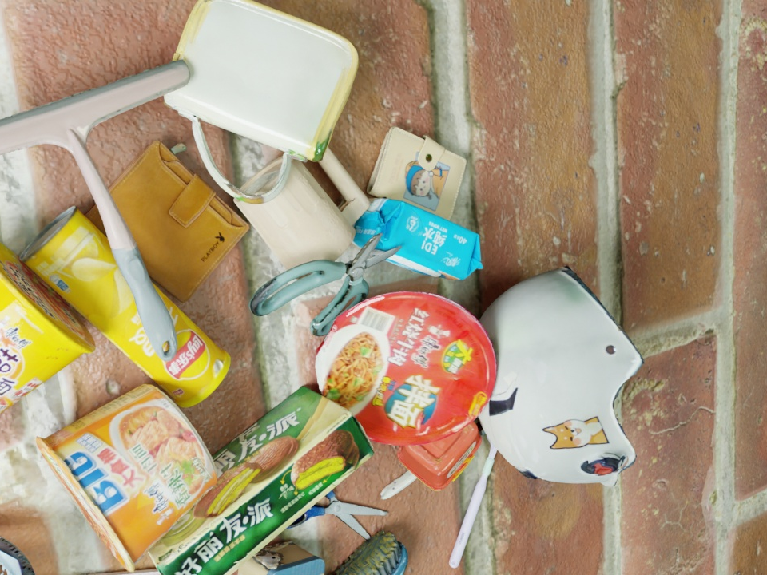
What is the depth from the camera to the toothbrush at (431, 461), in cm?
92.7
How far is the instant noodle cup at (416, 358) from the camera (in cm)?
81.5
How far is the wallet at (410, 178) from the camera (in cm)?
85.1
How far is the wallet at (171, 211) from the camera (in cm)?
72.6
